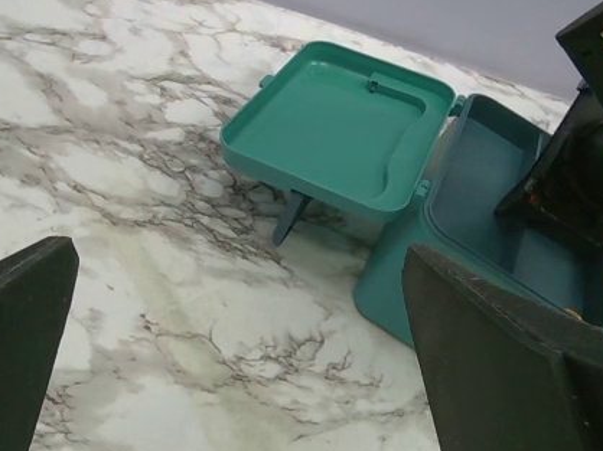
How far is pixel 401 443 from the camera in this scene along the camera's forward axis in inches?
17.51

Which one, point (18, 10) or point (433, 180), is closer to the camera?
point (433, 180)

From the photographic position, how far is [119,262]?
1.428 feet

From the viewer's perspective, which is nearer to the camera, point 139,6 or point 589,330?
point 589,330

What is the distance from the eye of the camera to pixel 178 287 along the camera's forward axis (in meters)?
0.444

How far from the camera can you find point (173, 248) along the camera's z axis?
1.521 ft

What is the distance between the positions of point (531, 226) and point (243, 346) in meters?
0.259

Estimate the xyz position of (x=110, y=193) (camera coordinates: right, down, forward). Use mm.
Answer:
(-163, -27, 469)

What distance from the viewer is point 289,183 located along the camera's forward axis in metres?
0.434

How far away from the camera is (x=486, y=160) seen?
0.528 m

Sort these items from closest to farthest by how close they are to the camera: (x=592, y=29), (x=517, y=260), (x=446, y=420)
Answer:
(x=446, y=420) → (x=592, y=29) → (x=517, y=260)

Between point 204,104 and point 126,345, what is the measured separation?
280 millimetres

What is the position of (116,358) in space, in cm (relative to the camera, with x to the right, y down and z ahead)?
(-13.0, 9.3, 39.2)

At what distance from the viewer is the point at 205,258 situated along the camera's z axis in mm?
470

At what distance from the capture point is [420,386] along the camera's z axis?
0.482 metres

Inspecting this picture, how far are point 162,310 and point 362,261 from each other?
0.199 meters

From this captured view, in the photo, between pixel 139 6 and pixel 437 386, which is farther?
pixel 139 6

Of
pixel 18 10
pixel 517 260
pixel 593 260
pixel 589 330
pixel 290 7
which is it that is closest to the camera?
pixel 589 330

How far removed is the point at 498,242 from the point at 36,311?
39.9cm

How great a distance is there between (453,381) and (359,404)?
35.3cm

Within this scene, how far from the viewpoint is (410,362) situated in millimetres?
493

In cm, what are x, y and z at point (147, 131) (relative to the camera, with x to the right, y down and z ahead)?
(-14.7, -9.0, 52.7)
